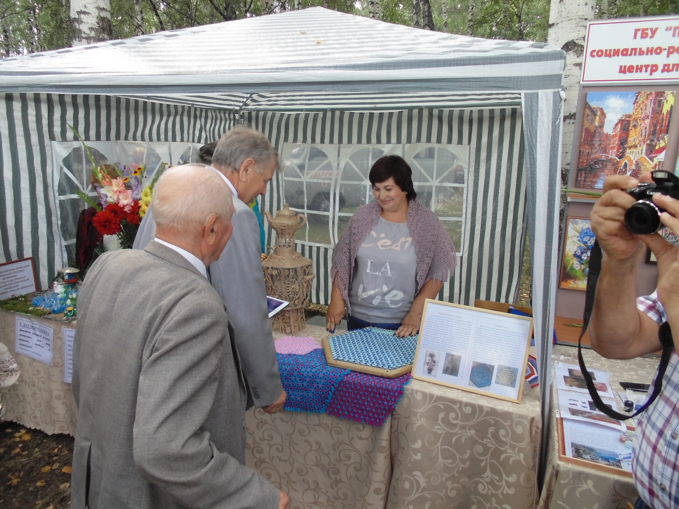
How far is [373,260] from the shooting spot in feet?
8.00

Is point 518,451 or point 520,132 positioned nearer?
point 518,451

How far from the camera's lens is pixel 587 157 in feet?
8.86

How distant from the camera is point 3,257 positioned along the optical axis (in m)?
3.59

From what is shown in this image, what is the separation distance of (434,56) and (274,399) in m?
1.50

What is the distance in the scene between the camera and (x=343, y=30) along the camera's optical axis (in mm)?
2396

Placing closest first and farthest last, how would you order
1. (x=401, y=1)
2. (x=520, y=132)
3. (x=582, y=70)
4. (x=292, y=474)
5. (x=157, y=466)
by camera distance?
1. (x=157, y=466)
2. (x=292, y=474)
3. (x=582, y=70)
4. (x=520, y=132)
5. (x=401, y=1)

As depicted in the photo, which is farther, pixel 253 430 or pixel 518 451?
pixel 253 430

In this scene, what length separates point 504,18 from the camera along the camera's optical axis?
52.1 ft

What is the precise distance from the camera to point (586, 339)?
247 centimetres

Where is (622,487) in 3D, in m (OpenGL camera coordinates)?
(0.91, -0.75, -1.33)

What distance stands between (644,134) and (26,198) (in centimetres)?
468

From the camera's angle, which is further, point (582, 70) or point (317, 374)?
point (582, 70)

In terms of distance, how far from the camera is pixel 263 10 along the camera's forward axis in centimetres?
903

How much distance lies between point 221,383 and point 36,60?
2.49 metres

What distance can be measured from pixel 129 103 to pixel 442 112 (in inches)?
126

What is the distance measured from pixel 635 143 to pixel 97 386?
3.06 m

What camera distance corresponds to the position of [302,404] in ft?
6.31

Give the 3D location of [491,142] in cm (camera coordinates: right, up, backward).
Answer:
(147, 108, -405)

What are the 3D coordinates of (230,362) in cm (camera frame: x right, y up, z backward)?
(-30, -30, -116)

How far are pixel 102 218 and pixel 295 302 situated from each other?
134 centimetres

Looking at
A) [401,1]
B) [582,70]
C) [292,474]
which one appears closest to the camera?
[292,474]

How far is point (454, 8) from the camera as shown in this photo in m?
18.2
